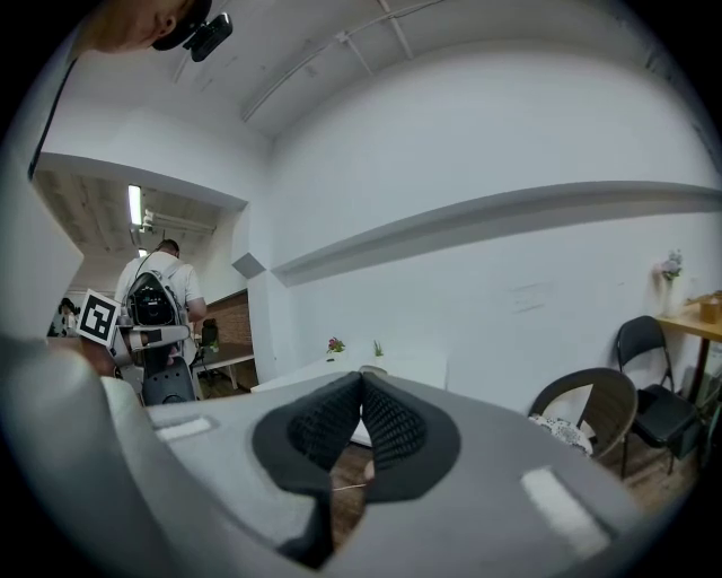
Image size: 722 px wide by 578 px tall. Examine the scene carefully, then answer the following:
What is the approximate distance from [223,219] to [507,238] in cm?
367.3

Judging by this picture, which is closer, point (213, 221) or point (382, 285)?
point (382, 285)

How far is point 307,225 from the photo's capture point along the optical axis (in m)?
1.14

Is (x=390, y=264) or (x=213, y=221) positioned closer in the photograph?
(x=390, y=264)

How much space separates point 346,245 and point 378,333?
0.59m

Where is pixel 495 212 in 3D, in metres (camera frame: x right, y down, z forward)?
(0.707, -0.397, 0.720)

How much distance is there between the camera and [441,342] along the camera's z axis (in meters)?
0.85

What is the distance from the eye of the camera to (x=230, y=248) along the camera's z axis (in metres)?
2.07

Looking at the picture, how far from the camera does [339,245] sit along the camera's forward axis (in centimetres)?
106.5

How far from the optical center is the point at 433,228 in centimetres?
88.6

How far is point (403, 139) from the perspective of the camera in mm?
800

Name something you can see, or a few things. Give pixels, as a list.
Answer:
- person (190, 282)

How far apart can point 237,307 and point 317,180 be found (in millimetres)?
2091

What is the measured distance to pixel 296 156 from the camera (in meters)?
1.30

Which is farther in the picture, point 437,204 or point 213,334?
point 213,334

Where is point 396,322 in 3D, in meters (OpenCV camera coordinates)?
(0.204, 0.202, 0.978)

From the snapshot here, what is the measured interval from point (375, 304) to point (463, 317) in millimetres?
510

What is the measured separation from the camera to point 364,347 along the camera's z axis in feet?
3.52
